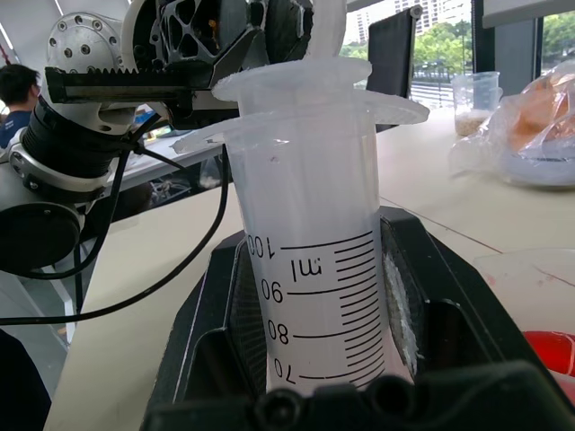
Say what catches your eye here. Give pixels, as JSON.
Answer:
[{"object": "clear graduated syringe", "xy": [314, 269]}]

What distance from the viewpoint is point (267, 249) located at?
3.02 inches

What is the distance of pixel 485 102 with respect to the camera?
1.755 feet

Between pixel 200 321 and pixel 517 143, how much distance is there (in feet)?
1.416

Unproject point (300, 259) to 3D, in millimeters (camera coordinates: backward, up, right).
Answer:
(-74, -9, 4)

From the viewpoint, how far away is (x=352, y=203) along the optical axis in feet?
0.244

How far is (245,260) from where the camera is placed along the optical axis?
82mm

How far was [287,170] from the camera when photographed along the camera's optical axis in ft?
0.234

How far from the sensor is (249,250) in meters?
0.083

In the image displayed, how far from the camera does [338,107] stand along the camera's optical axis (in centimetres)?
7.1

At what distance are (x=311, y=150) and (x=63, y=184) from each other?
22.7 centimetres

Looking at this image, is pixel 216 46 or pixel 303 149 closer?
pixel 303 149

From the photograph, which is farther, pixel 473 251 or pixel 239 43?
pixel 473 251

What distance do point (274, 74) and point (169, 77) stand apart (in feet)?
0.169

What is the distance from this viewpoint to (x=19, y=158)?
22.8 centimetres

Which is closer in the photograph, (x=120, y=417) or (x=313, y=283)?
(x=313, y=283)

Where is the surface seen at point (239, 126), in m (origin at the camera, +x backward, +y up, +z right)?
(-0.073, 0.018, -0.009)
